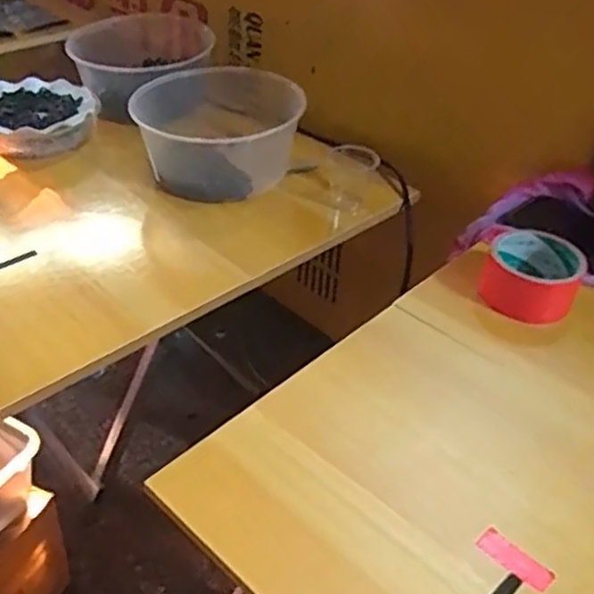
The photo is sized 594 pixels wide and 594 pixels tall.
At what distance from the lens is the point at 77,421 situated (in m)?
1.296

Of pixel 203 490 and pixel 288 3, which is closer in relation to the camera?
pixel 203 490

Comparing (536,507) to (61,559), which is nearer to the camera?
(536,507)

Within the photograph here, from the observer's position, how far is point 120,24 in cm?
125.7

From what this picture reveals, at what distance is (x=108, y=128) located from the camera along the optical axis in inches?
42.10

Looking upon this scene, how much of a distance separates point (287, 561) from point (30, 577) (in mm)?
572

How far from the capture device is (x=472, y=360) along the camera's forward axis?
637mm

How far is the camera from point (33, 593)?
36.24 inches

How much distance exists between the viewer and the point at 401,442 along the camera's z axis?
556mm

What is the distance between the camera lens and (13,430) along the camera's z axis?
813mm

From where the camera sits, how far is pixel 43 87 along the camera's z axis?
1098 mm

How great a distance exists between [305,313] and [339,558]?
810 millimetres

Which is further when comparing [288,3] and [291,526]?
[288,3]

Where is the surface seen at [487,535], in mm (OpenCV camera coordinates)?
(129, 163, 493)

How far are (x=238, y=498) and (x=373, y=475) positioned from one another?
0.102 metres

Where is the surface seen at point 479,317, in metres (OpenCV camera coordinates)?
(0.171, 0.019, 0.674)

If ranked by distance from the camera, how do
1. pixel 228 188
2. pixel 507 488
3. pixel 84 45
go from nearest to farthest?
pixel 507 488 < pixel 228 188 < pixel 84 45

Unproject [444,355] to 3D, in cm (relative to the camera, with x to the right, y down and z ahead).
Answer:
(13.0, 5.2, 63.4)

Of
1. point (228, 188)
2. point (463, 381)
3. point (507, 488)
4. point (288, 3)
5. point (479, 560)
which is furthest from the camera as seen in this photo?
point (288, 3)

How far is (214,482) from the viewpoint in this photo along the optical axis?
52.1 centimetres

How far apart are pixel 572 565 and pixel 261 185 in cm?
65.1

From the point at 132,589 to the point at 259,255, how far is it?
53.8 cm

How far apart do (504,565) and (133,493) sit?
73.1 cm
